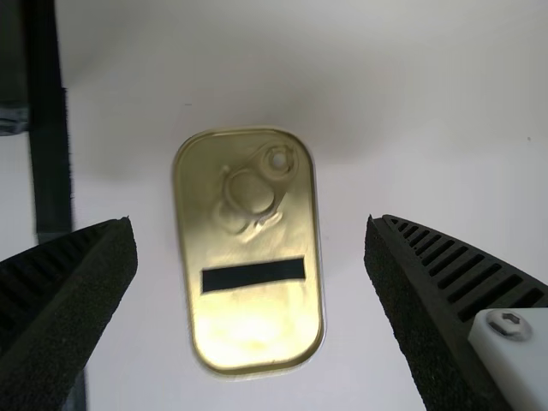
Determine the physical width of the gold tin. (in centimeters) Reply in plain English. 7.2 cm or so.
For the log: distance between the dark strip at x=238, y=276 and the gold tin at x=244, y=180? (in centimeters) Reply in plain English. I get 5.0 cm.
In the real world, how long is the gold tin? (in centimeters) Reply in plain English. Estimated 13.2 cm.
